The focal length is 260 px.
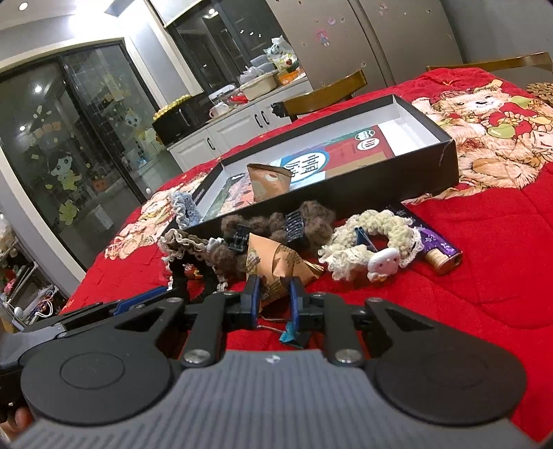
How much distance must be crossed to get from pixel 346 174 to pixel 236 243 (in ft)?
0.351

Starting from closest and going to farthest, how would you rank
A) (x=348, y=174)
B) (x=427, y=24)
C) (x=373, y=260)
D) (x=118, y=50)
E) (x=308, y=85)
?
(x=373, y=260)
(x=348, y=174)
(x=427, y=24)
(x=308, y=85)
(x=118, y=50)

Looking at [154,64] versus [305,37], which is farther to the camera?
[154,64]

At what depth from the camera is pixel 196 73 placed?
2104mm

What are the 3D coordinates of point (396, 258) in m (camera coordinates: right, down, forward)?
(0.073, 0.021, 0.144)

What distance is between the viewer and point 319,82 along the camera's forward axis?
1258 millimetres

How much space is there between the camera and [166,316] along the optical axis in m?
0.075

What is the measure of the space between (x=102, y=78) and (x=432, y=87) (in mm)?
2445

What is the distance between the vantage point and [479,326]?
95mm

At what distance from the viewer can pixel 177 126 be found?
77.22 inches

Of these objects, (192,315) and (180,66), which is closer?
(192,315)

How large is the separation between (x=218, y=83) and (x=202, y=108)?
1.258 ft

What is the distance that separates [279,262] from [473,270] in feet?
0.392

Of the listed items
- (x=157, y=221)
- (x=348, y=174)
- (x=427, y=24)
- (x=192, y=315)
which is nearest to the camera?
(x=192, y=315)

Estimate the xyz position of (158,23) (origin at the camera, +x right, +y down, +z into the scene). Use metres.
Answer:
(-1.127, -1.927, 1.716)

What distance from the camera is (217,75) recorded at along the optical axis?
2.104 m

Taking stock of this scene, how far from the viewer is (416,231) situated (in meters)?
0.151

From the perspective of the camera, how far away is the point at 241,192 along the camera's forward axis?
1.239 ft

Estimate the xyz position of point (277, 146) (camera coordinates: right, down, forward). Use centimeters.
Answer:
(0.2, -13.0, 41.5)

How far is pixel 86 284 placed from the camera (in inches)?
16.84

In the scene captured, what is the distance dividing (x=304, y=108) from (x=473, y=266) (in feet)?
3.742

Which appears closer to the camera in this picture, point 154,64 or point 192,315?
point 192,315

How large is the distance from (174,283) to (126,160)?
6.826ft
